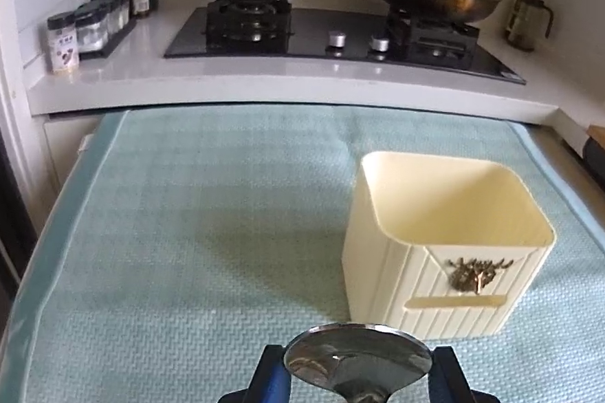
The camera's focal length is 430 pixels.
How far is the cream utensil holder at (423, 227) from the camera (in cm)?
41.8
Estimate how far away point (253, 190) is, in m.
0.51
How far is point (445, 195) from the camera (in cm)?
41.8
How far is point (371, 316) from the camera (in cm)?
36.4
